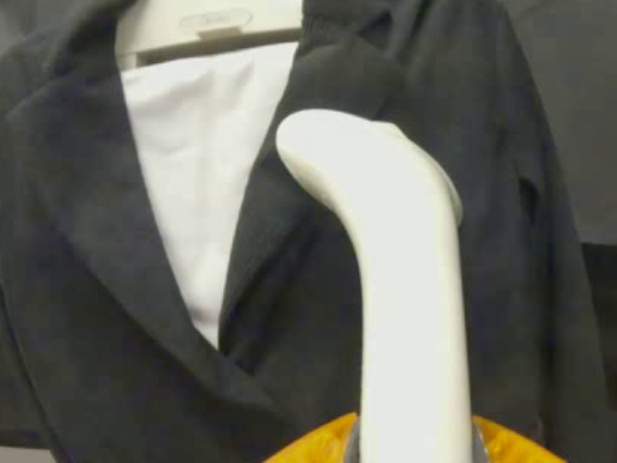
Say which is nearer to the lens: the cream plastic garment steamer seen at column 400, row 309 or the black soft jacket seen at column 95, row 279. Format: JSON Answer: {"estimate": "cream plastic garment steamer"}
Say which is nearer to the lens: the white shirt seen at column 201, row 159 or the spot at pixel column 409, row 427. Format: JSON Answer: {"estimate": "spot at pixel column 409, row 427"}
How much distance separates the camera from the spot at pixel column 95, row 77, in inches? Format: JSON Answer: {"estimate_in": 10.6}
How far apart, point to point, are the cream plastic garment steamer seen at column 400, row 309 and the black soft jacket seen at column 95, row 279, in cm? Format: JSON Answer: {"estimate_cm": 19.9}
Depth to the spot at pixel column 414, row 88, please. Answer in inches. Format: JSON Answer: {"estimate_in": 10.5}
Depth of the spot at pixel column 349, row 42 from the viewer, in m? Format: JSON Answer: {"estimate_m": 0.257}
